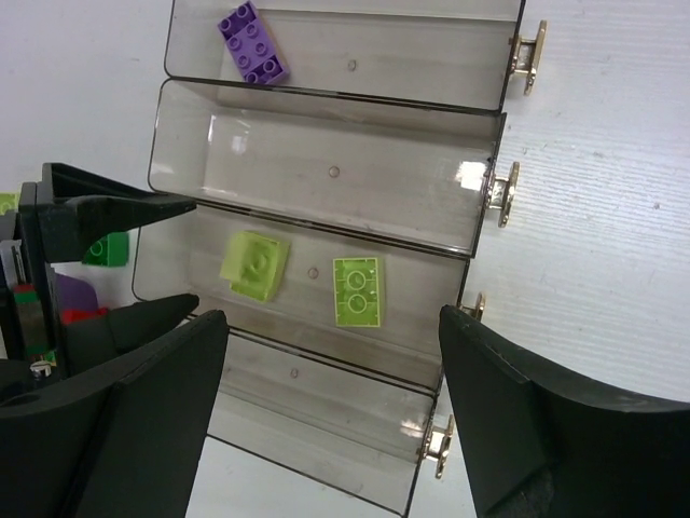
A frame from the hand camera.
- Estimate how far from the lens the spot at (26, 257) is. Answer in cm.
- 16.5 cm.
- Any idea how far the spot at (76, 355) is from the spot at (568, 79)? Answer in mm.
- 332 mm.
